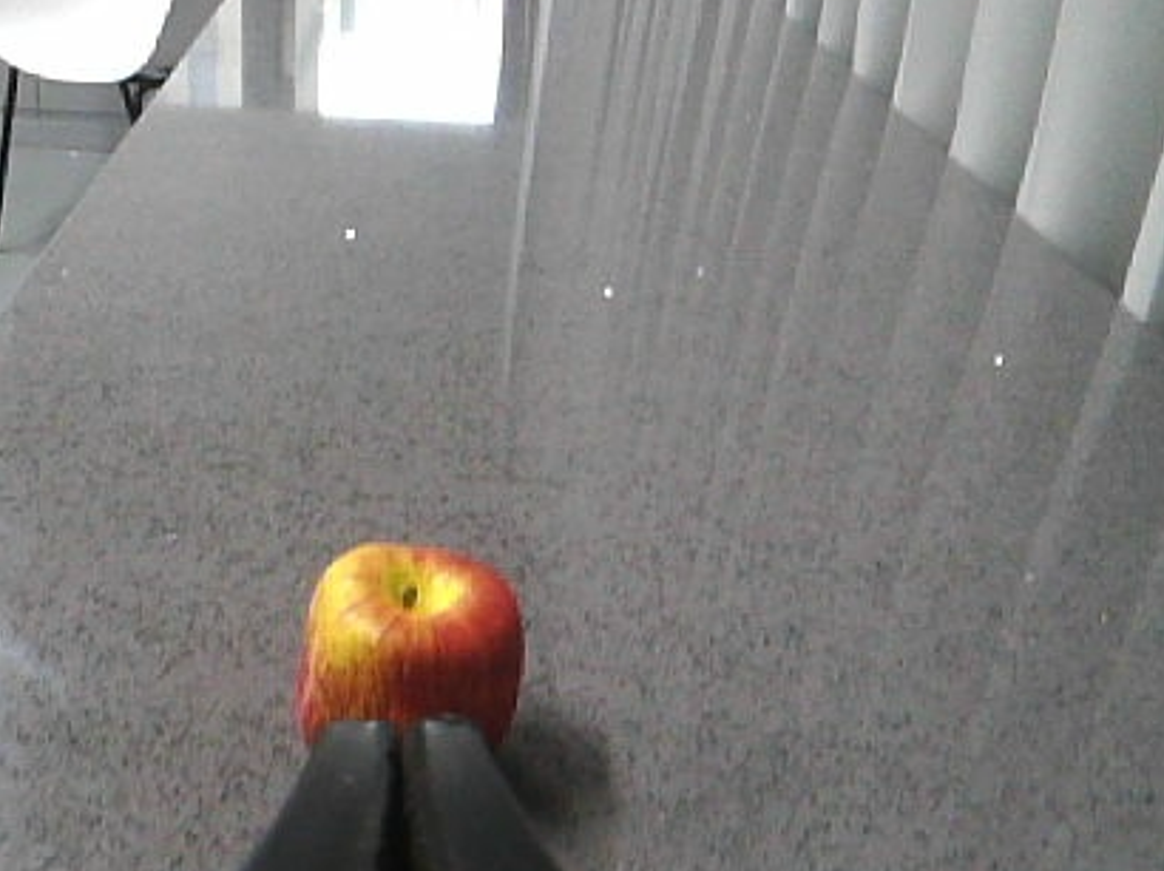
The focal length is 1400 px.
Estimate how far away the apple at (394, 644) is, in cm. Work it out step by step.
True size ~ 6.4 cm
Edge pixels: (305, 643), (524, 646)
Size in the image = sqrt((524 - 305)**2 + (646 - 643)**2) = 219 px
Distance = focal length * true size / size in the image = 1400 * 6.4 / 219 = 40.9 cm
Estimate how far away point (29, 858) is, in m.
0.40
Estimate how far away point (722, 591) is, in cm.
54.8
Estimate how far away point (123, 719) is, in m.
0.46
